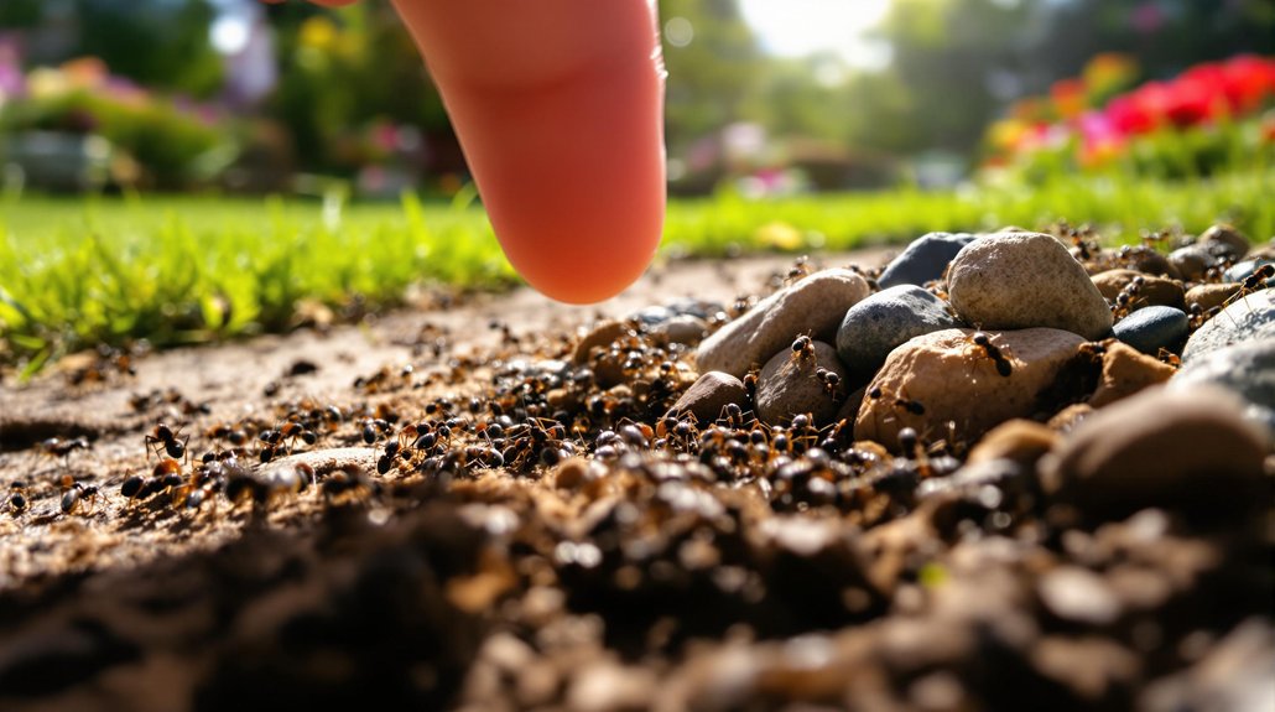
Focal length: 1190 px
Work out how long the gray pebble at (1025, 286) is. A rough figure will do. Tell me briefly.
Approximately 18 mm.
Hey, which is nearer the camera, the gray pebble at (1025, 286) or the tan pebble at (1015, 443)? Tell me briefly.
Looks like the tan pebble.
